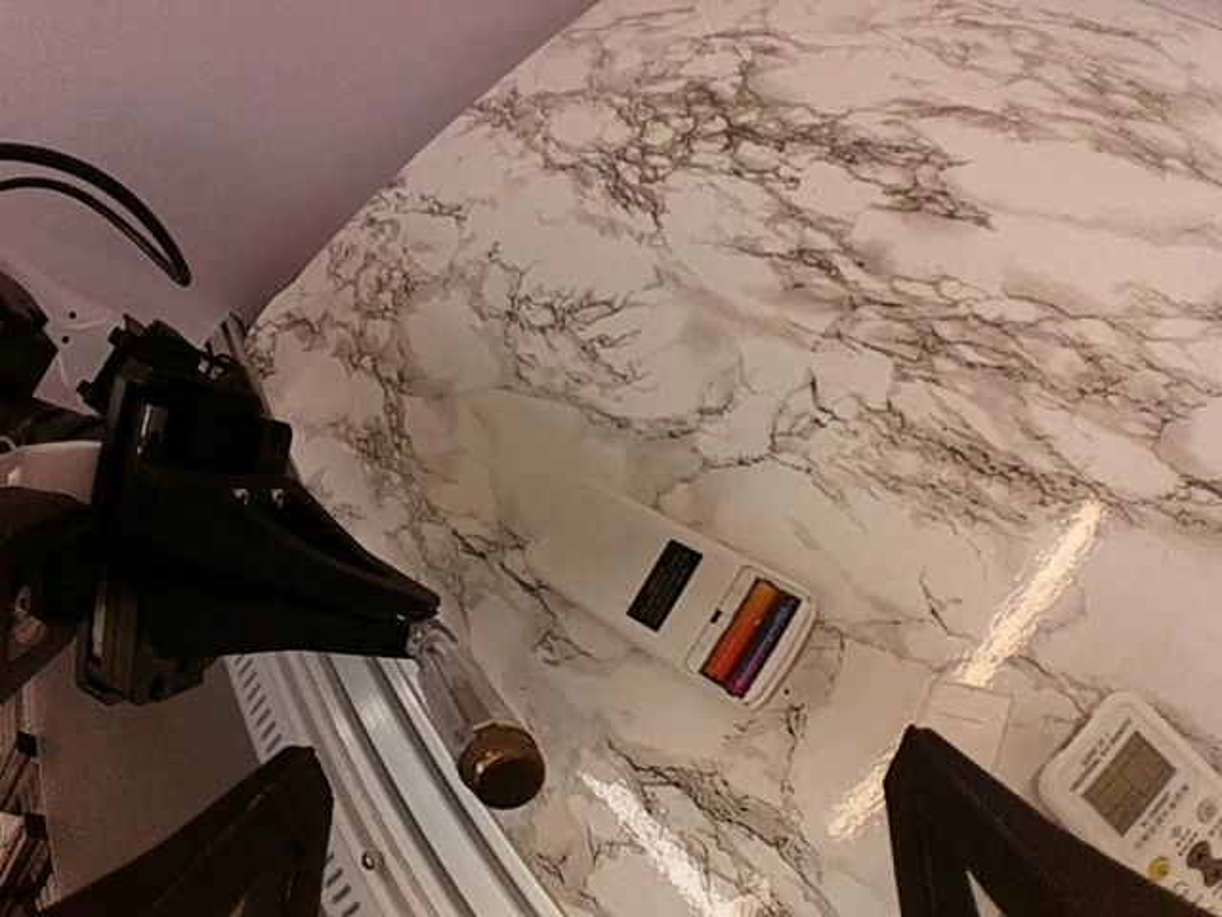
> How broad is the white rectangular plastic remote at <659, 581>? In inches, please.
For the white rectangular plastic remote at <659, 581>, the width is 2.0 inches.
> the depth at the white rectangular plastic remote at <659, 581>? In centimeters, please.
Along the camera's viewing axis, the white rectangular plastic remote at <659, 581> is 27.0 centimeters out.
